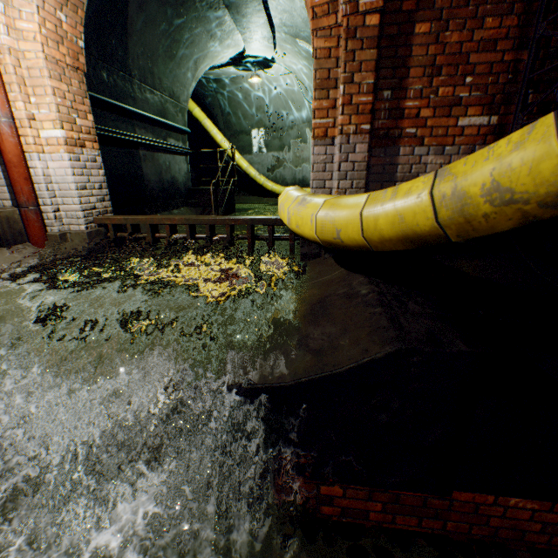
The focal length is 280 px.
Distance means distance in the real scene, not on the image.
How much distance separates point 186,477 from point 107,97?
6125 mm

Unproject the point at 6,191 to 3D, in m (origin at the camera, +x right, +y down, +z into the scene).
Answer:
(-3.79, -1.22, 3.88)

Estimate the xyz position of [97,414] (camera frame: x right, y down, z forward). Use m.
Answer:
(-1.35, 1.01, 2.08)

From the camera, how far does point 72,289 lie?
120 inches

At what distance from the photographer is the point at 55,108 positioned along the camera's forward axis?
3.48 metres

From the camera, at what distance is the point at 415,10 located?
8.84 feet

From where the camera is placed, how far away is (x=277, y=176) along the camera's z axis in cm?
1252

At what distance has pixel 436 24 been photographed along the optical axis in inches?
107

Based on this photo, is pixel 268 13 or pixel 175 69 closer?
pixel 268 13

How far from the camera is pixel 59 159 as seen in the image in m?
3.69

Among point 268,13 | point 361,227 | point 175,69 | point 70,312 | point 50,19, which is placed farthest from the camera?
point 175,69

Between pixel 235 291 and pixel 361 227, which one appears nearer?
pixel 361 227

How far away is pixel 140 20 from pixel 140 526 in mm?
7779

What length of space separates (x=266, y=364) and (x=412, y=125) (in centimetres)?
296

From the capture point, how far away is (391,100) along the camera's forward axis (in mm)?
2965

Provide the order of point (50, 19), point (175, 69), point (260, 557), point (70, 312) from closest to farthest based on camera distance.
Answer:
point (260, 557), point (70, 312), point (50, 19), point (175, 69)

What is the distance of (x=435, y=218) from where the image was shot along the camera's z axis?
1.40 meters

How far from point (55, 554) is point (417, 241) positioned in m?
4.60

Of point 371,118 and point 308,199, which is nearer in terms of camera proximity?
point 308,199

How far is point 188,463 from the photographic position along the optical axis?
5.96ft

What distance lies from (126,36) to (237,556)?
25.6 feet

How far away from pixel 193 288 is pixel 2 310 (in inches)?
68.1

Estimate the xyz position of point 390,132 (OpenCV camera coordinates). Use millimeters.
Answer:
(1221, -1604, 3064)
